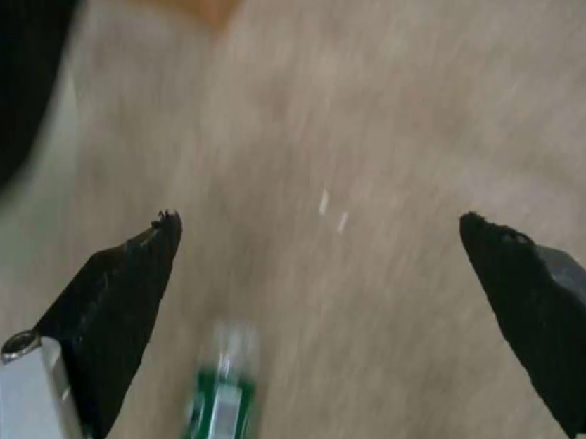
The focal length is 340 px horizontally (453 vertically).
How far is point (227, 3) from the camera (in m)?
0.571
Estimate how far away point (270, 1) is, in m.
0.598
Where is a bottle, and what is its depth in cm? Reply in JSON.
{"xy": [222, 404], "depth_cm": 29.0}
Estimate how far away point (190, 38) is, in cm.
56.5
